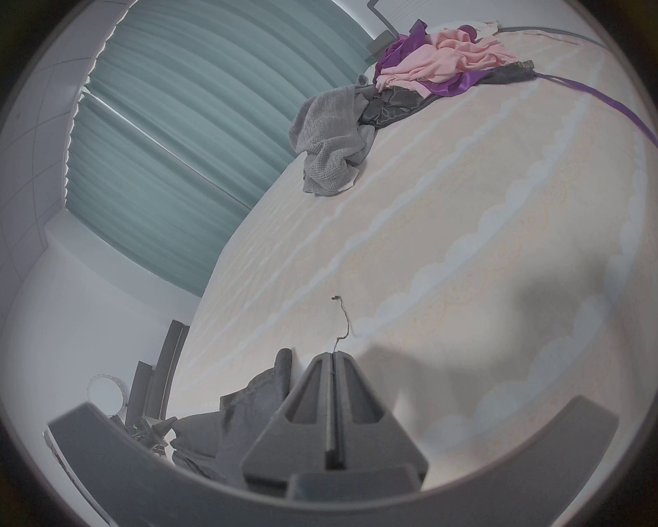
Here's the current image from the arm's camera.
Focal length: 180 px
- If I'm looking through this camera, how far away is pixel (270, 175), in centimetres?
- Roughly 132.2 cm.
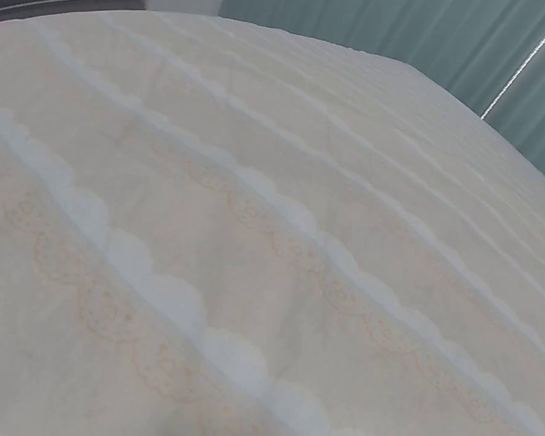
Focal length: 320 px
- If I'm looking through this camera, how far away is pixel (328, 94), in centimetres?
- Roughly 35.6 cm.
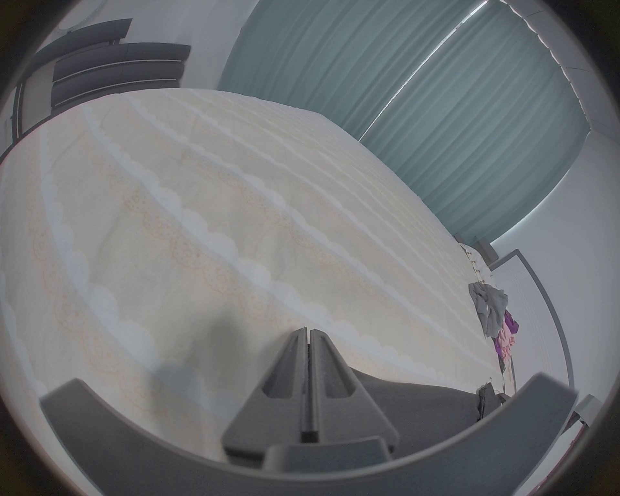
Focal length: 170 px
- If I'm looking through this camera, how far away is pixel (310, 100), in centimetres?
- Roughly 111.9 cm.
